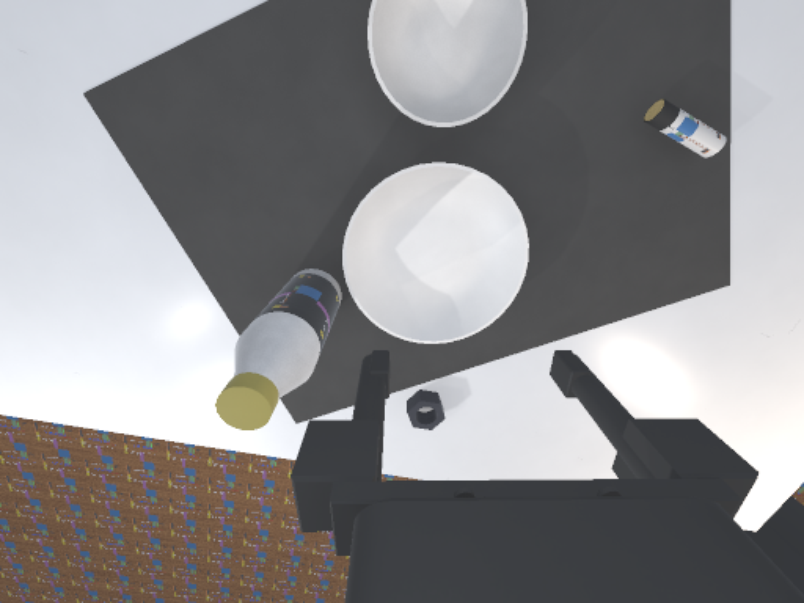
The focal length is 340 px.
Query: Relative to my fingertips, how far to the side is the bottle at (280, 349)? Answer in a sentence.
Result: With respect to the gripper tips, the lateral displacement of the bottle at (280, 349) is 4.2 inches to the left.
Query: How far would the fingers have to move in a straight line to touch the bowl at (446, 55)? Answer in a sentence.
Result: The Euclidean distance from the gripper fingertips to the bowl at (446, 55) is 9.7 inches.
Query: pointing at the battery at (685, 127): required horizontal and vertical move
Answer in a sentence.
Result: The horizontal and vertical correction to target the battery at (685, 127) is 7.9 inches to the right and 4.2 inches up.
